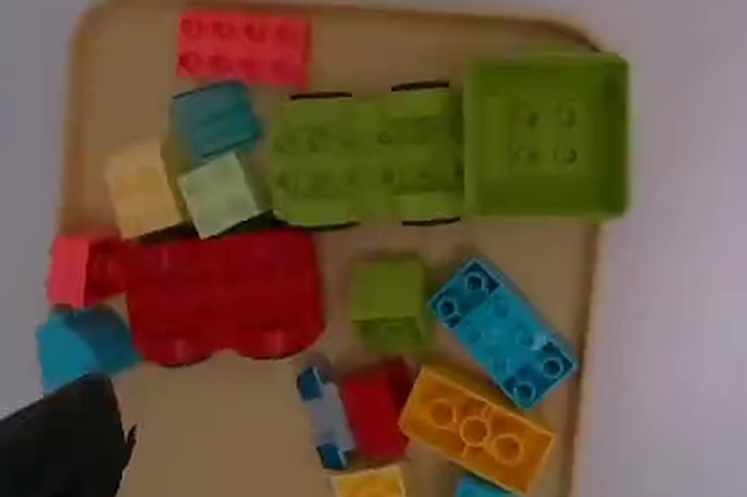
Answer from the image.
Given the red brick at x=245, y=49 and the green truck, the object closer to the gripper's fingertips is the green truck.
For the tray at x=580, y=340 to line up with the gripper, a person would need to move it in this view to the left.
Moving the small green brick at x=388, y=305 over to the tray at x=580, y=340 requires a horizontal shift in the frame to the right.
